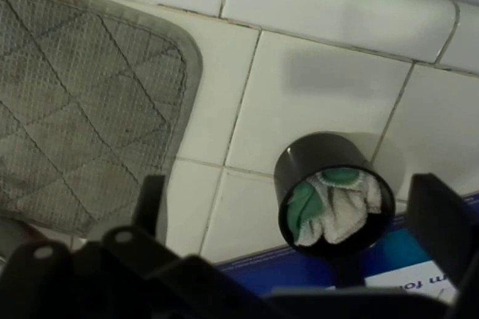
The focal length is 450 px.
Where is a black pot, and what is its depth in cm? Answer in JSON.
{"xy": [320, 151], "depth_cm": 32.9}
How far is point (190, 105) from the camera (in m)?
0.342
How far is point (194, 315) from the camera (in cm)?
8.3
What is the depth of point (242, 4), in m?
0.308
